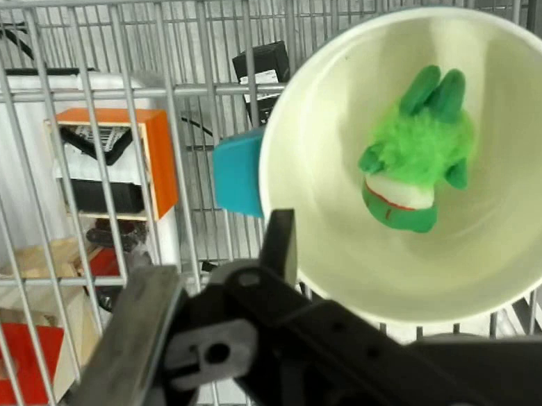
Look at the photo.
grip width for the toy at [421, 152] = 4cm
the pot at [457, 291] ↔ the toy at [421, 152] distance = 6cm
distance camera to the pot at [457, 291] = 22cm
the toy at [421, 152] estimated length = 6cm
